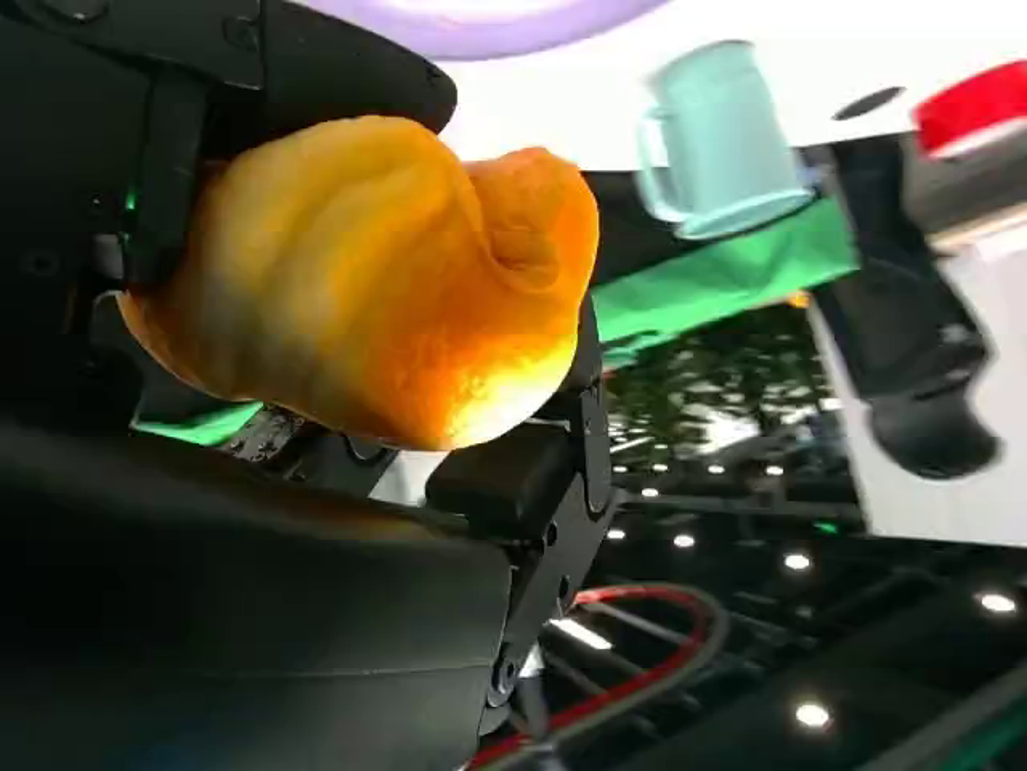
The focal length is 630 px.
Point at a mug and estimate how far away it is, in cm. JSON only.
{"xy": [732, 177], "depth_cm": 35.9}
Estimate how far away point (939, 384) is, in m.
1.171
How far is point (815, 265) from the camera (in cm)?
97.6
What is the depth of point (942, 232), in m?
1.410
